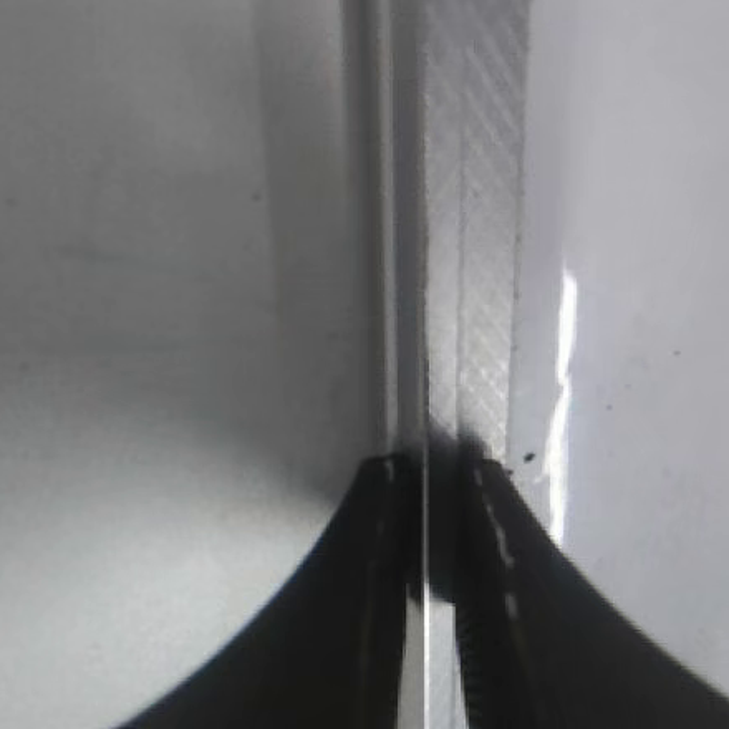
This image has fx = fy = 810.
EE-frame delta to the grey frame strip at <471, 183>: right by 1 centimetre / up by 5 centimetres / forward by 1 centimetre
